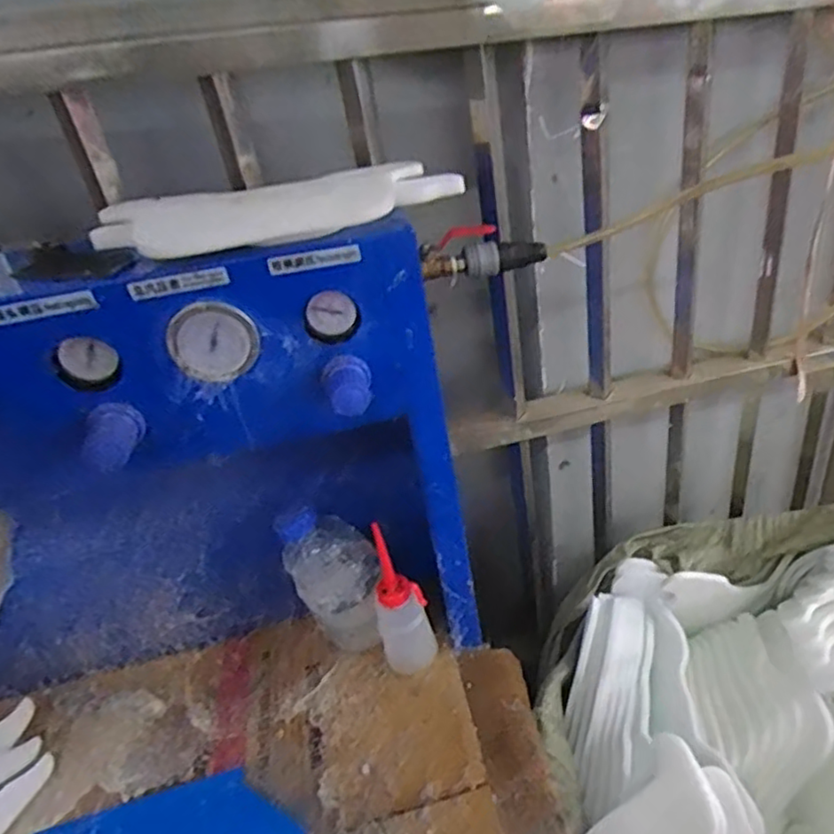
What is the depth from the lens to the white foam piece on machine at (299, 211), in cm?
50.3
